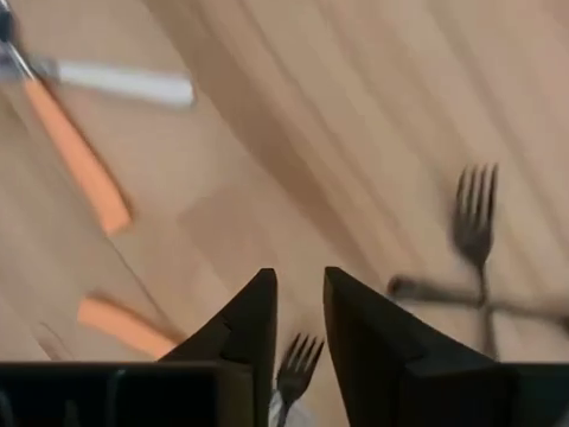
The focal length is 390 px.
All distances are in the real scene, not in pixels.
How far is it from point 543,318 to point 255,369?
0.28 m

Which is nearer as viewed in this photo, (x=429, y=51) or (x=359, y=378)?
(x=359, y=378)

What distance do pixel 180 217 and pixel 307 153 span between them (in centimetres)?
9.5

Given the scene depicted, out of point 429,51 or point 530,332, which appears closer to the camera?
point 429,51

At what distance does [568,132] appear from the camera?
255 millimetres

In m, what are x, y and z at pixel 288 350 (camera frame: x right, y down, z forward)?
(0.003, 0.097, 0.273)

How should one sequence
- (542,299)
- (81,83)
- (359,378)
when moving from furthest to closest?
(542,299), (81,83), (359,378)

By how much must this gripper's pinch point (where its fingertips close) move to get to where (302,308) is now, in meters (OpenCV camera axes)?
(0.007, 0.048, 0.159)

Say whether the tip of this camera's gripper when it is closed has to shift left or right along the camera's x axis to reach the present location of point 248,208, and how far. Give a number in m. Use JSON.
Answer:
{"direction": "left", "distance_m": 0.030}

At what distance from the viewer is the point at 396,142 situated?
0.25 meters

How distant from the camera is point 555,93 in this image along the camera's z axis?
0.25 m

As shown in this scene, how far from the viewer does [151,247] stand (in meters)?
0.26

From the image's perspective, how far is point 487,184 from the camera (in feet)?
0.85

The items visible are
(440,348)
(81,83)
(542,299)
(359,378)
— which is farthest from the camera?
(542,299)

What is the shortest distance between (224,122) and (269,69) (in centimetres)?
4.4

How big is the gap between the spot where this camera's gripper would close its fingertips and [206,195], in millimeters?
160

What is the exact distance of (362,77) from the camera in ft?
0.81

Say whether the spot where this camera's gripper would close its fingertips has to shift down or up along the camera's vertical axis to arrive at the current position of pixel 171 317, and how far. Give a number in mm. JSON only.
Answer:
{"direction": "down", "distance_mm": 54}

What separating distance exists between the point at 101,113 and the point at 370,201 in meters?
0.19

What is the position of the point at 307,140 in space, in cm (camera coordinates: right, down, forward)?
(1.5, -4.7, 25.1)

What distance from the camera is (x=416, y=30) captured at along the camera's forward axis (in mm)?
243

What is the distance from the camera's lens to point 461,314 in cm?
27.2

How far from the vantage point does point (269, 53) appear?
24.2cm

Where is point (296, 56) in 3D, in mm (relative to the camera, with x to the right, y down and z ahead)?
(8, -99, 243)

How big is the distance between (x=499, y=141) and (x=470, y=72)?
0.05m

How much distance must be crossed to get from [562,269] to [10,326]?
1.282ft
